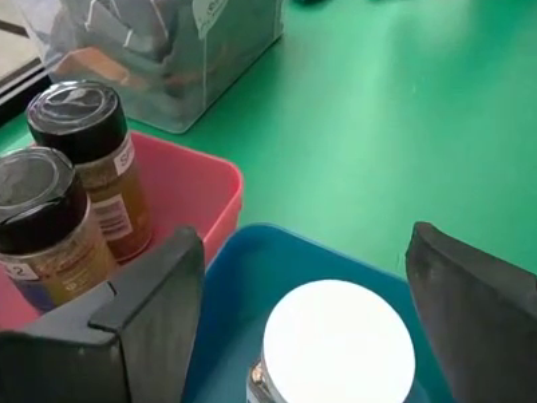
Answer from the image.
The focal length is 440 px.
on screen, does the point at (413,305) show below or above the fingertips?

below

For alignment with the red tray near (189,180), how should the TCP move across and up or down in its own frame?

55 mm left and 37 mm down

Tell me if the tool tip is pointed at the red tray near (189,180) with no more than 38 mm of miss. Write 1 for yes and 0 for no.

0

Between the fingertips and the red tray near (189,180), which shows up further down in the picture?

the fingertips

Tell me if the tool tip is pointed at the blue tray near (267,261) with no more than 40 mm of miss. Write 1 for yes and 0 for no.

0

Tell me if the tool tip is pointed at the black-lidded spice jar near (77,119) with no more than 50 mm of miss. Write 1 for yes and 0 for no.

0

